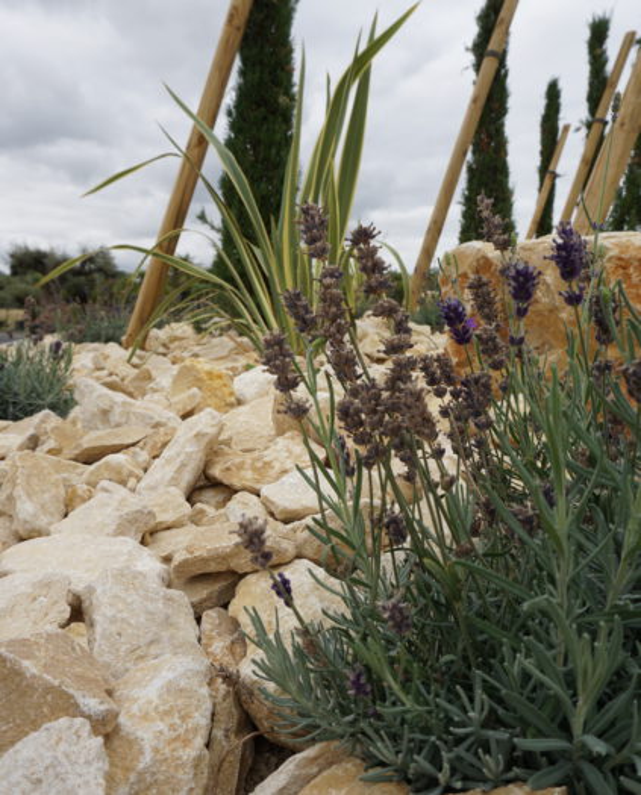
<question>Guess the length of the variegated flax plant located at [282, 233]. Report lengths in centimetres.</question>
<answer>The overall length of the variegated flax plant located at [282, 233] works out to 95 centimetres.</answer>
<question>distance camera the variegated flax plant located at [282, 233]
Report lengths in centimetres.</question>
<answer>The variegated flax plant located at [282, 233] sits 263 centimetres from the camera.</answer>
